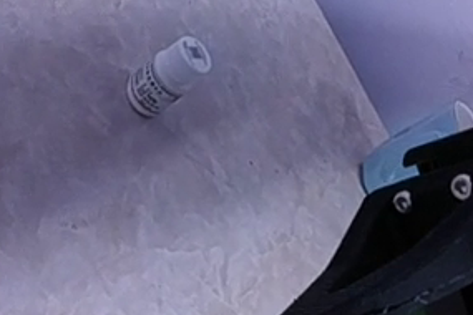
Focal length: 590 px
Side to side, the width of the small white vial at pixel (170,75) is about 27 millimetres.
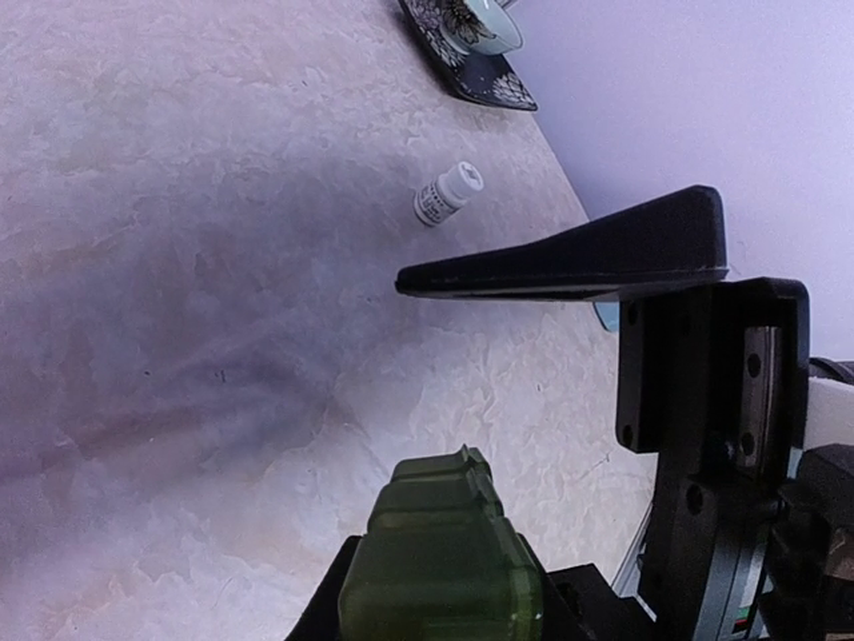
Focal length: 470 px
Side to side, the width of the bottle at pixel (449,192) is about 26 millimetres.
